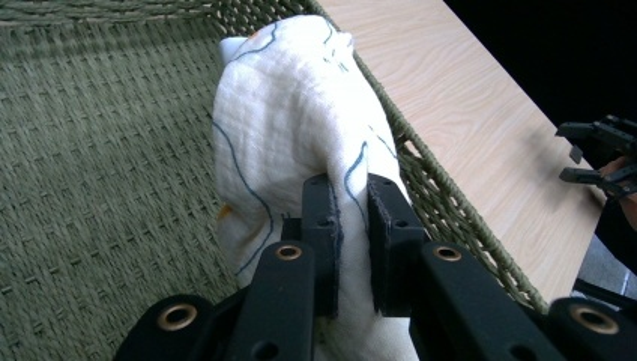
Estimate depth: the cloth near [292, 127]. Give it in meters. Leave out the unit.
0.111
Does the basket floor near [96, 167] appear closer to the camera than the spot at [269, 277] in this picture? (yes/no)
no
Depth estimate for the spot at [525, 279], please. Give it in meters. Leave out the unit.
0.191
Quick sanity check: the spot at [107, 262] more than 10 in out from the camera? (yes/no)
no
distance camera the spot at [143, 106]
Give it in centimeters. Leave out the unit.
26.6
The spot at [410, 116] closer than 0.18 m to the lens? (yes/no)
no
